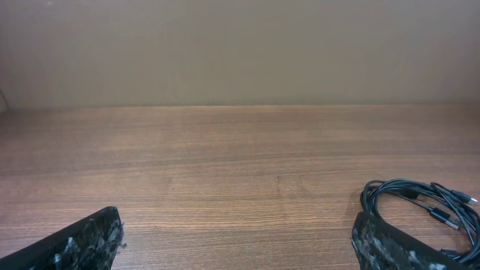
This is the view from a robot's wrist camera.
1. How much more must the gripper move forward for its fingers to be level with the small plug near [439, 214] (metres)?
about 0.16 metres
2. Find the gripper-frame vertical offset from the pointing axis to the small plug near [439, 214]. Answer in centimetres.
down: 15 centimetres
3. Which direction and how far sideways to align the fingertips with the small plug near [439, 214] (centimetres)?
right: 26 centimetres
